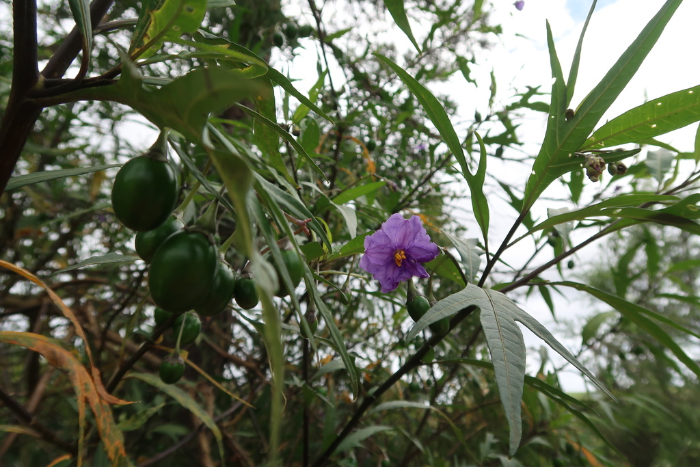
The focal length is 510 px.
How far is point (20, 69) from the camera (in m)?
0.17
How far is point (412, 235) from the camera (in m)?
0.27
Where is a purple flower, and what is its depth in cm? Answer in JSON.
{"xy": [398, 251], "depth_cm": 27.0}
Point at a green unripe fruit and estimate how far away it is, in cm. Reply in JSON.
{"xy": [182, 271], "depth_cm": 16.2}
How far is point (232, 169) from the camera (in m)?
0.12
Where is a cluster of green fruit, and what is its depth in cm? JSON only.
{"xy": [175, 254], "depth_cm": 16.3}
